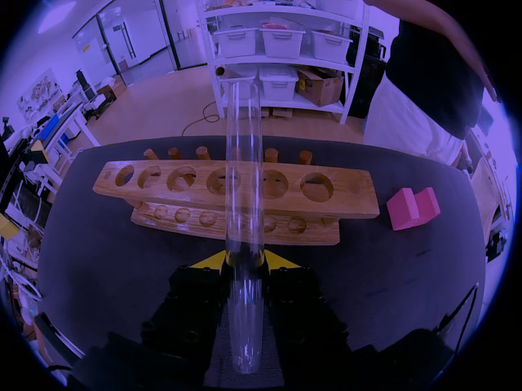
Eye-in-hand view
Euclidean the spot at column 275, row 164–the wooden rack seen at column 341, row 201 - 0.050 meters
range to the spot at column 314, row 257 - 0.157 meters
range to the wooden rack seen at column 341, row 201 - 0.095 meters
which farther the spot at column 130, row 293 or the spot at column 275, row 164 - The spot at column 130, row 293
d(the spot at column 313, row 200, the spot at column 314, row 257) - 0.085 meters
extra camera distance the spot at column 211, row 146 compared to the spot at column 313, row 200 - 0.139 meters
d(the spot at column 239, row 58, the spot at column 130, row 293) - 1.347 meters
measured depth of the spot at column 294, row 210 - 0.096 meters
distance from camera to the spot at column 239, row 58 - 0.973 meters
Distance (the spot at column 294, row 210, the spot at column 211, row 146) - 0.184 meters
